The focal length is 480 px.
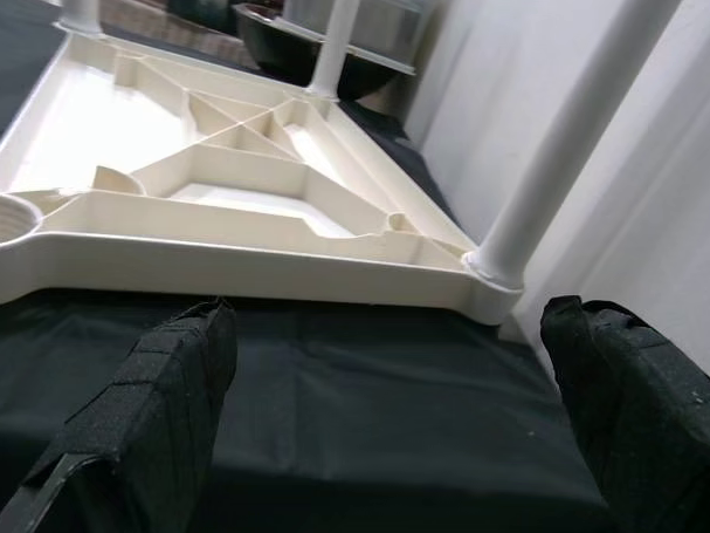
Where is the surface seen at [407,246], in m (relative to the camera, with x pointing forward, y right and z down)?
(0.371, 0.040, -0.015)

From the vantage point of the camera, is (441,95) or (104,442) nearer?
(104,442)

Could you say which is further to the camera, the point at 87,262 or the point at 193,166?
the point at 193,166

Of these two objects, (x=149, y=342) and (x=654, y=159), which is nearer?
(x=149, y=342)

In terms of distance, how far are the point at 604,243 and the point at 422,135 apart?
47.1 cm

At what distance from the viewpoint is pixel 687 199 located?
293 millimetres

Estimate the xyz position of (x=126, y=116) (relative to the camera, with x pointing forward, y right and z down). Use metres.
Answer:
(0.461, -0.222, -0.145)

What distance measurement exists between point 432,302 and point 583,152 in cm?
14.0

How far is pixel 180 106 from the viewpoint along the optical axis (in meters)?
0.50

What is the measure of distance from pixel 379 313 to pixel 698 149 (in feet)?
0.73

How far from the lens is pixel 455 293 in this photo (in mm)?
354

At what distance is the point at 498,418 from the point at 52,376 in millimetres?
230

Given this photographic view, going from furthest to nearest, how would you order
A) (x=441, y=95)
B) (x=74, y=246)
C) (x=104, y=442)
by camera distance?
(x=441, y=95) → (x=74, y=246) → (x=104, y=442)

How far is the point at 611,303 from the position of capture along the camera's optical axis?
0.308 ft

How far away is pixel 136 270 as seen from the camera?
0.824ft

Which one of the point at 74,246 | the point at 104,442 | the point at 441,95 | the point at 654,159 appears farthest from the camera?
the point at 441,95

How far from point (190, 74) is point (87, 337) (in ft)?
1.62

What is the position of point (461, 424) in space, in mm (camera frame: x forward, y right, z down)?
(264, 58, 87)

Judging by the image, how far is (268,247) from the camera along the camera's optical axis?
31.8 centimetres

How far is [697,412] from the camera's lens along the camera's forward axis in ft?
0.21

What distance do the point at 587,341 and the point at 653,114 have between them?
31.8 cm

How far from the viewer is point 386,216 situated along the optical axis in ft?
1.29

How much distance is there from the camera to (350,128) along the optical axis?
0.62 m
